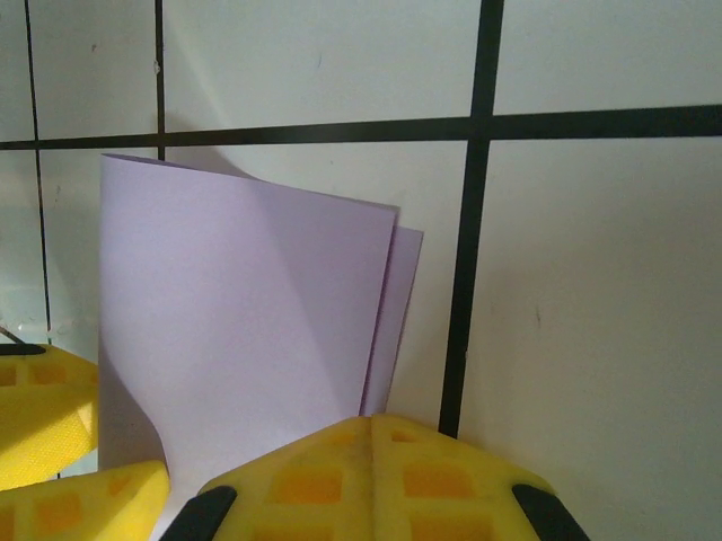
Compute the depth of the point at (491,424) in camera coordinates.
Answer:
Roughly 0.079 meters.
Compute the depth of the point at (544,396) in camera coordinates.
Answer:
Roughly 0.073 meters.
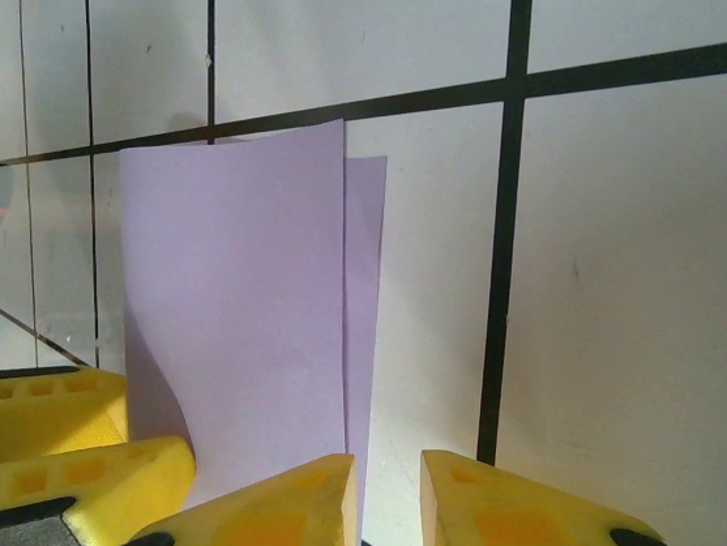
Compute the depth of the point at (698,203) in camera coordinates.
Answer:
Roughly 0.070 meters.
Compute the depth of the point at (590,316) in camera coordinates.
Answer:
Roughly 0.081 meters.
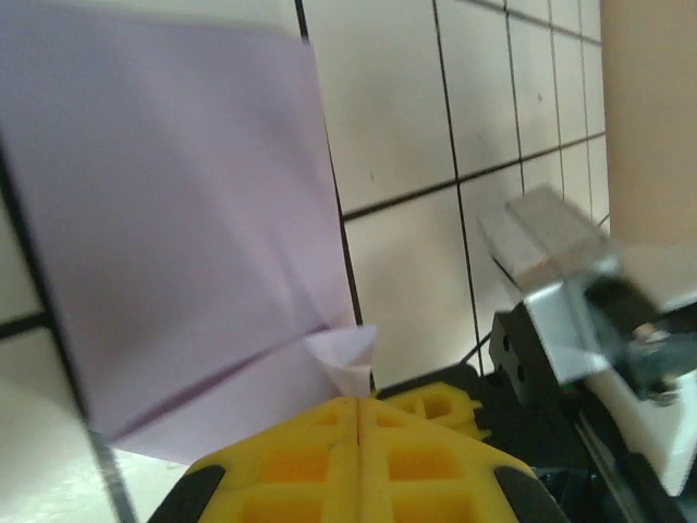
Compute the depth of the point at (459,190) in camera coordinates.
Answer:
Roughly 0.242 meters.
Compute the depth of the point at (122,241) in camera coordinates.
Answer:
Roughly 0.108 meters.
